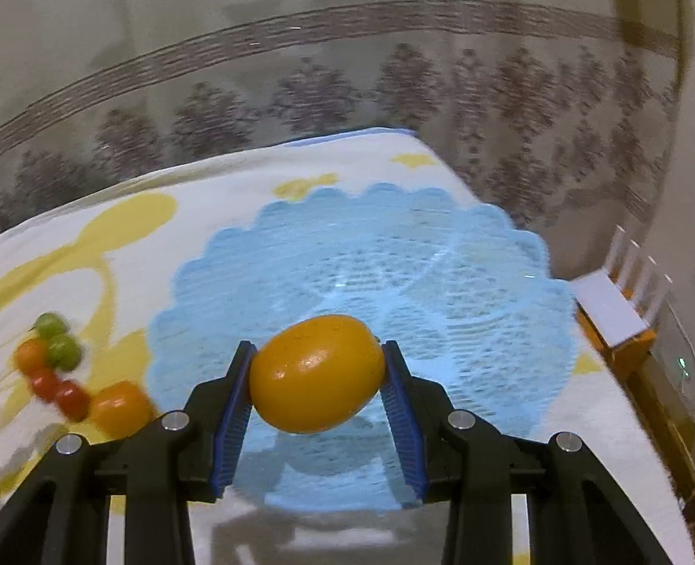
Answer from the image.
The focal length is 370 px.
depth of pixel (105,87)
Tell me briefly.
By my estimate, pixel (105,87) is 15.9 inches from the camera.
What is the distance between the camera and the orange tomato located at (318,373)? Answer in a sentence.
The orange tomato located at (318,373) is at a depth of 4.0 inches.
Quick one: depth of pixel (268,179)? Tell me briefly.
The image puts pixel (268,179) at a depth of 15.4 inches.
